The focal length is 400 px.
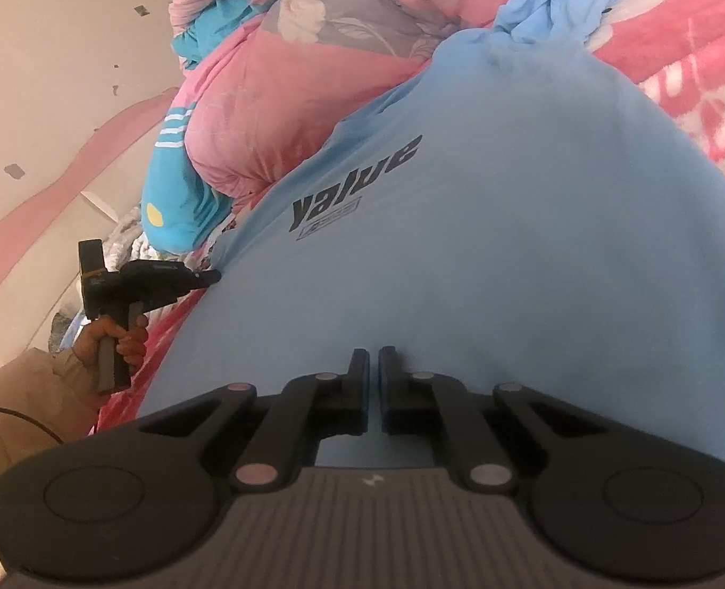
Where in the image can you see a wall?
(36, 72)

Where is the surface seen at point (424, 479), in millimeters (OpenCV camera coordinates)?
(10, 30, 59)

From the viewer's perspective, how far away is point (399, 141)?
0.348 meters

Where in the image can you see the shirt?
[526, 237]

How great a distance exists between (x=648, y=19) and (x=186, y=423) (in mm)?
343

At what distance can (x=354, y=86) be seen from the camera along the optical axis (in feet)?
1.595

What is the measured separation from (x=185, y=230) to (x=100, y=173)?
802 mm

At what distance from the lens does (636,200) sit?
0.340 feet

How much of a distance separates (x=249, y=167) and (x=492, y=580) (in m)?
0.636

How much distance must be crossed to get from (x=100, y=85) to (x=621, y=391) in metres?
1.945

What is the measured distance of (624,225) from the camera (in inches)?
4.08

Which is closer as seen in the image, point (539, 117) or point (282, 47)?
point (539, 117)

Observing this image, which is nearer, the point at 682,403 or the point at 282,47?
the point at 682,403

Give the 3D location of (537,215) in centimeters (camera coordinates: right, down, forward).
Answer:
(6.7, -3.0, 14.0)

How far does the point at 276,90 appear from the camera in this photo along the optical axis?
503 mm

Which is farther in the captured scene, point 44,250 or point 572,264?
point 44,250

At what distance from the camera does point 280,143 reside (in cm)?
54.3

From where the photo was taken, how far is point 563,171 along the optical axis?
0.465 feet

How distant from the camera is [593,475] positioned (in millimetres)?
52
